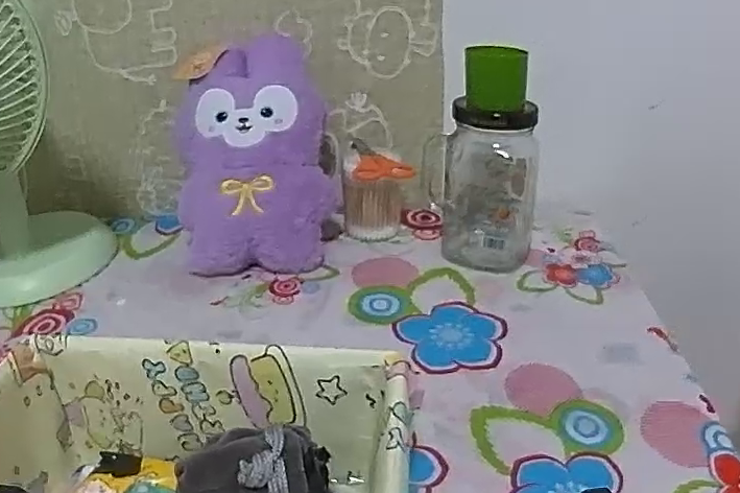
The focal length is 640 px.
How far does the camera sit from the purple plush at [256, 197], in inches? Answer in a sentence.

The camera sees the purple plush at [256, 197] at a depth of 20.7 in.

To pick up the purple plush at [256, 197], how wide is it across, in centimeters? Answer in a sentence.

Measured across, the purple plush at [256, 197] comes to 11.8 cm.

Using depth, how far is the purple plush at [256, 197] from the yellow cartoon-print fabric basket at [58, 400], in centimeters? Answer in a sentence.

The purple plush at [256, 197] and the yellow cartoon-print fabric basket at [58, 400] sit about 26.4 cm from each other.

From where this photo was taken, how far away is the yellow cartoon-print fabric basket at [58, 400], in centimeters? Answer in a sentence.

From the viewpoint of this photo, the yellow cartoon-print fabric basket at [58, 400] is 32.1 cm away.

